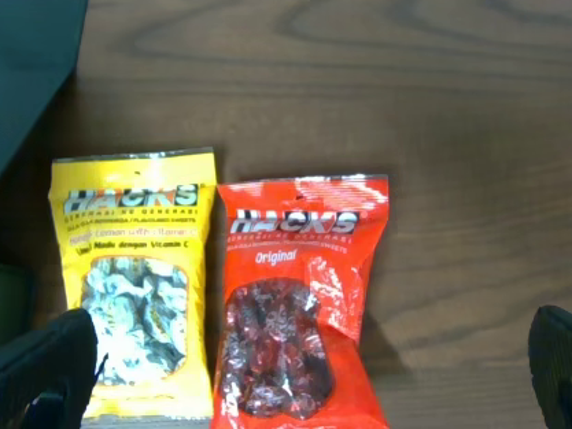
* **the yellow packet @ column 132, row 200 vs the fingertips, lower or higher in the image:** higher
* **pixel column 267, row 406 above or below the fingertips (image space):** below
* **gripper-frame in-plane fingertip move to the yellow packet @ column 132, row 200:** left 11.8 cm, then down 6.5 cm
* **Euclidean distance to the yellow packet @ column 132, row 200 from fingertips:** 23.6 cm
